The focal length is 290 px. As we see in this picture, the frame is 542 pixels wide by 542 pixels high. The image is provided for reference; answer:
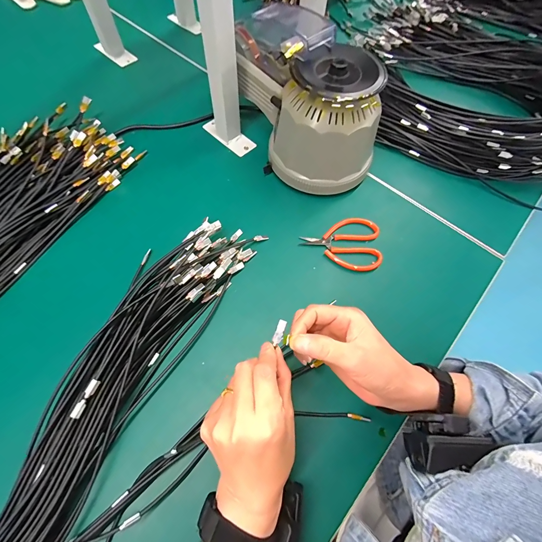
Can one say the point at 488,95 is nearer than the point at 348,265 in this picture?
No

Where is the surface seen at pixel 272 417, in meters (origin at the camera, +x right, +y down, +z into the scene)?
(0.001, 0.103, 0.204)

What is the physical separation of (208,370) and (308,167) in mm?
296

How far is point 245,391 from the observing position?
0.716ft

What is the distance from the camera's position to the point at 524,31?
67.8 cm

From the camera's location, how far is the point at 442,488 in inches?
8.64

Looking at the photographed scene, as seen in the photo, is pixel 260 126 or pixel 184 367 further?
pixel 260 126

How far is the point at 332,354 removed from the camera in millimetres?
238

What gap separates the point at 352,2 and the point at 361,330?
0.88 meters

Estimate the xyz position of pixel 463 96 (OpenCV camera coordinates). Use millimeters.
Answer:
(394, -356, 595)

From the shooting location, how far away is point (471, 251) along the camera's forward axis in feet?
1.40

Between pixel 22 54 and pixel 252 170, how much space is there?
0.54 m

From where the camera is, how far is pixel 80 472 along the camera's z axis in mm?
282

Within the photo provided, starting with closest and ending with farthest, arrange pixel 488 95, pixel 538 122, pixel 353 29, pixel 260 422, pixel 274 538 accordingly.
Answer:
pixel 260 422
pixel 274 538
pixel 538 122
pixel 488 95
pixel 353 29

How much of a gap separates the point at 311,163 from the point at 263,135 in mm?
146

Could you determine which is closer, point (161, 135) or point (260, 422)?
point (260, 422)

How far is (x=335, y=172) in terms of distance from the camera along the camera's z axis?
0.42 m

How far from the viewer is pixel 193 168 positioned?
48.2 centimetres

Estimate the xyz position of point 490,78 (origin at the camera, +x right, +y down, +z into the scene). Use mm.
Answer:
(446, -391, 592)

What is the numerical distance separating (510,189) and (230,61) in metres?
0.46

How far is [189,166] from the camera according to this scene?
483 millimetres

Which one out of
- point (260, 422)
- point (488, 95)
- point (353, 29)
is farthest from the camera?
point (353, 29)

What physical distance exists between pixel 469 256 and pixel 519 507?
0.32 metres
